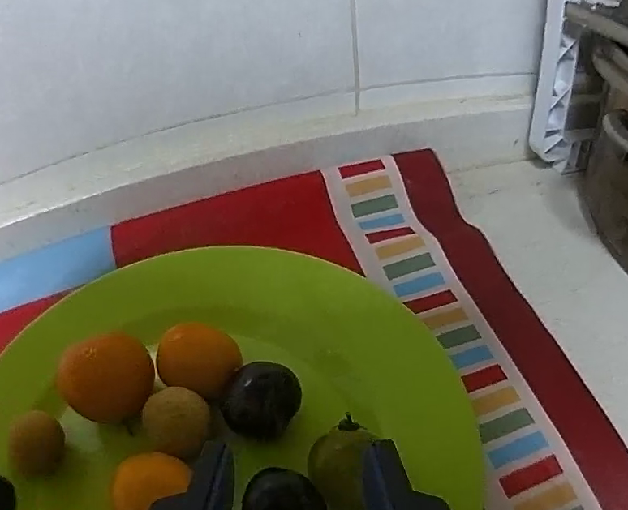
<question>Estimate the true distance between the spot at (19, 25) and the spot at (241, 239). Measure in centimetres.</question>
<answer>17.0 cm</answer>
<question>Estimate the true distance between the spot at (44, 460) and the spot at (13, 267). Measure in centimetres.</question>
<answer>14.3 cm</answer>
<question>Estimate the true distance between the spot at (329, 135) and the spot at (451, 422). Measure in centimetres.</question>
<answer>17.9 cm</answer>
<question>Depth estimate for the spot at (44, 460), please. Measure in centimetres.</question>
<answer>16.1 cm</answer>
